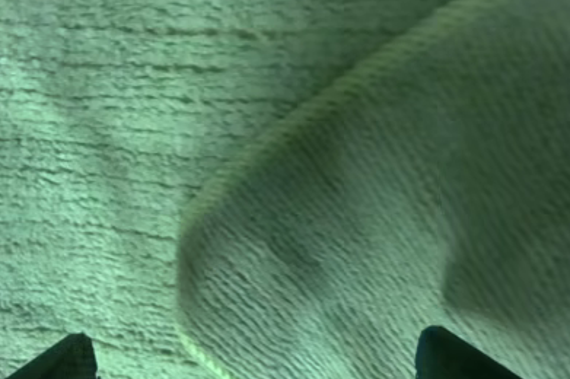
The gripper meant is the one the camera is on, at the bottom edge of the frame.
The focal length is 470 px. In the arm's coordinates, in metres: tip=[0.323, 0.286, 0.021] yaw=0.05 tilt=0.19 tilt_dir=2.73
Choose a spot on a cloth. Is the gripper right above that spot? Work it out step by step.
Cloth: at (220, 124)
Spot straight below the gripper: (268, 284)
Error right in the image ≈ -0.012 m
Error up in the image ≈ 0.043 m
Image right, in the arm's axes = (cos(yaw), sin(yaw)) = (cos(0.05), sin(0.05)) = (0.999, 0.050)
Image up, in the arm's axes = (-sin(yaw), cos(yaw)) = (-0.050, 0.999)
Move = error right · image right + error up · image up = -0.012 · (0.999, 0.050) + 0.043 · (-0.050, 0.999) = (-0.014, 0.042) m
New position = tip + move = (0.323, 0.286) + (-0.014, 0.042) = (0.309, 0.328) m
Length of the move = √((-0.014)² + 0.042²) = 0.044 m
Lined up (within 0.02 m)? 0.044 ≥ 0.02, so no
